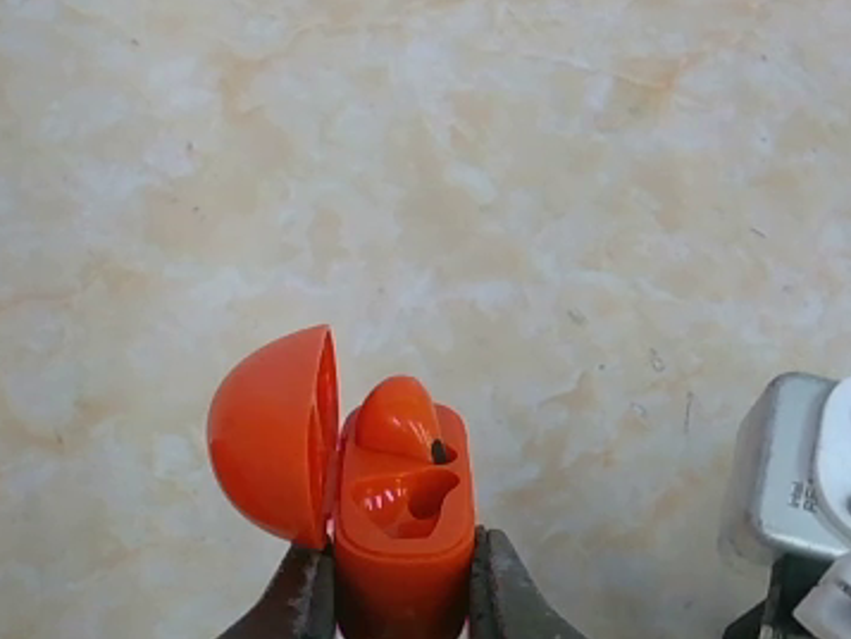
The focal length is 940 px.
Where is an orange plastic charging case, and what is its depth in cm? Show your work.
Location: (380, 492)
Opposite edges: (256, 352), (467, 605)
Apparent size = √((467 − 256)² + (605 − 352)²) = 329 px
True size ≈ 4.7 cm
Depth = focal length × true size ÷ apparent size = 940 × 4.7 ÷ 329 = 13.4 cm
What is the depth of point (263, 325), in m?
0.366
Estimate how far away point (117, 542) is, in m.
0.325
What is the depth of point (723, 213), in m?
0.426
